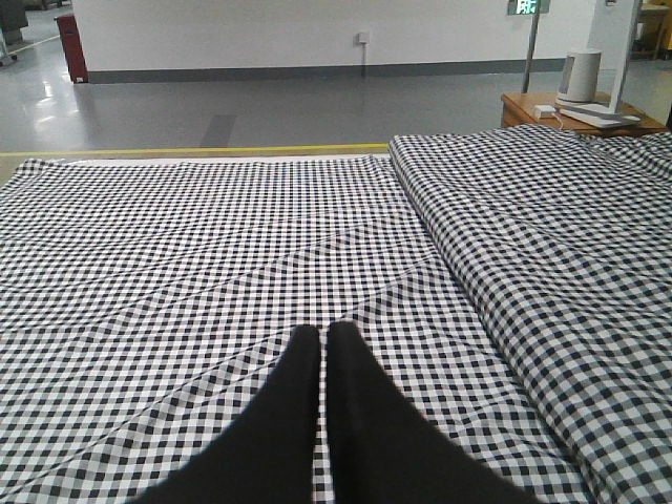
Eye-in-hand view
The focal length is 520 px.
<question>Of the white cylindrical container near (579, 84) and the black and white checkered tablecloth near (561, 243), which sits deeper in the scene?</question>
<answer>the white cylindrical container</answer>
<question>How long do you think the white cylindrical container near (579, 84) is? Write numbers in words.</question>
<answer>seven inches</answer>
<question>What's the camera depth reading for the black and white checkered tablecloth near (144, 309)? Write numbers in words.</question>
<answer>thirty-five inches</answer>
